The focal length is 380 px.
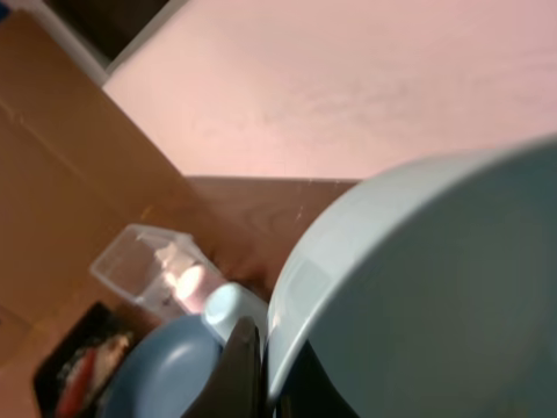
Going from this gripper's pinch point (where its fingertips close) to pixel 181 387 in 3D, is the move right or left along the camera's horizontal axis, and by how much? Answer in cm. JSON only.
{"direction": "left", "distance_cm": 12.9}

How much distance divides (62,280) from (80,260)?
0.07 meters

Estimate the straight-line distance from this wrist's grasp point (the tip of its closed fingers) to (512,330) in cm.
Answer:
9.9

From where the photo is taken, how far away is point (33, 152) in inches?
38.63

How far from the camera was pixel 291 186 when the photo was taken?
0.74m

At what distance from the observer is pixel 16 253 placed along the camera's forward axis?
3.211ft

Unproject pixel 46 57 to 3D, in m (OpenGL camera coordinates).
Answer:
(-0.617, 0.404, -0.978)

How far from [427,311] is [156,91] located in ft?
2.78

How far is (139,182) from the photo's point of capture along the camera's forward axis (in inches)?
45.37

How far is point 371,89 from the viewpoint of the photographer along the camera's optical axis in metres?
0.45

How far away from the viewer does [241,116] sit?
2.272ft

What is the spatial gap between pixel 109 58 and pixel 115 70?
78 mm

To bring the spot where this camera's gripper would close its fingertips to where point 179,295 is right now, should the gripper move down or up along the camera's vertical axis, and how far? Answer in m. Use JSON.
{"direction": "down", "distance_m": 0.085}

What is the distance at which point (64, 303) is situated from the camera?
104.2 centimetres

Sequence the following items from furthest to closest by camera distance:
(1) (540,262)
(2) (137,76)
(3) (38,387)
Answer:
1. (2) (137,76)
2. (3) (38,387)
3. (1) (540,262)

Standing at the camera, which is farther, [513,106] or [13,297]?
[13,297]

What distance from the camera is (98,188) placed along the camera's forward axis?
1.08 meters

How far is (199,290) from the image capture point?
1.665 feet

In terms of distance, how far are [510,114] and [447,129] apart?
2.72 inches

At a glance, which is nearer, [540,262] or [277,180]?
[540,262]

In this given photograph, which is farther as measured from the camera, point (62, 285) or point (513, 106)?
point (62, 285)

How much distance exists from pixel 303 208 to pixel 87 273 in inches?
30.04

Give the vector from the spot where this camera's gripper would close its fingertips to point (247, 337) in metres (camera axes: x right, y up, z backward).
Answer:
(-0.004, 0.008, 0.016)

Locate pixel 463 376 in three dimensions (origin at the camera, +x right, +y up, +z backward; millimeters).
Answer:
(70, -63, -143)

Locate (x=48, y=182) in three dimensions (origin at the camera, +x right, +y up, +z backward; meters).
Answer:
(-0.630, 0.072, -1.007)

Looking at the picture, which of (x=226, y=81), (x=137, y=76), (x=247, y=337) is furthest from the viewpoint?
(x=137, y=76)

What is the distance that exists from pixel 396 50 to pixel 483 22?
3.46 inches
